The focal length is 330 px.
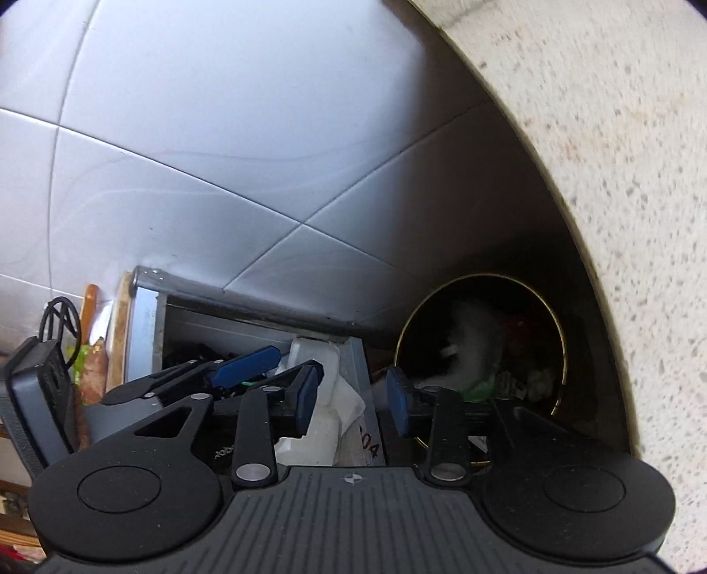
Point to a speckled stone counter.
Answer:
(619, 177)

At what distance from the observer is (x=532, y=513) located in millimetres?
42

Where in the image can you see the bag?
(473, 345)

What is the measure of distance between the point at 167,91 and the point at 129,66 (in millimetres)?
31

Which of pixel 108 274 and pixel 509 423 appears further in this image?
pixel 108 274

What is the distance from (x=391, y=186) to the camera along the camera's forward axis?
241 mm

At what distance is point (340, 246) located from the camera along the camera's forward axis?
0.305 m

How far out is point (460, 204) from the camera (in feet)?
0.876

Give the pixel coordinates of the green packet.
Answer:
(480, 389)

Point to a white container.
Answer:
(329, 367)

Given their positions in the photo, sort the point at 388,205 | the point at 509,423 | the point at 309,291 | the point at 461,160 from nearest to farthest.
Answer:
1. the point at 509,423
2. the point at 461,160
3. the point at 388,205
4. the point at 309,291

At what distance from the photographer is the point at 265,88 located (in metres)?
0.152

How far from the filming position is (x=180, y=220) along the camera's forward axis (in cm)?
23.6

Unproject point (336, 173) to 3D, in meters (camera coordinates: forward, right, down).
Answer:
(0.224, -0.016, -0.092)

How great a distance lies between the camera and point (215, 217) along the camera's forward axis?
9.57 inches

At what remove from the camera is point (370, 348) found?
53.7 centimetres

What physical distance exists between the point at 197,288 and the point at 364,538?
1.101 feet

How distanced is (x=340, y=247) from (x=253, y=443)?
10.03 inches

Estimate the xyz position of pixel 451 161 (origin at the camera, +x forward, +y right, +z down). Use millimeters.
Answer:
(221, 68, -104)

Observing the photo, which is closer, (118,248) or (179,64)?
(179,64)

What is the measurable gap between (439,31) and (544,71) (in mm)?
77
